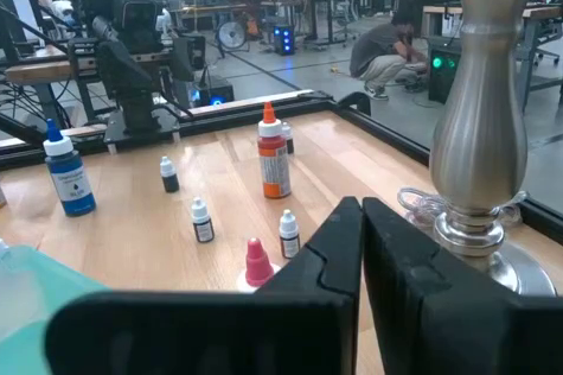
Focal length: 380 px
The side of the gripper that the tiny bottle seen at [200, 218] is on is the left.
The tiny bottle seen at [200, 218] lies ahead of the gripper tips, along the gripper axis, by 25.8 cm.
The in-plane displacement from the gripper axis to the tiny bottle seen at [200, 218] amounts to 13.6 cm left and 14.3 cm down.
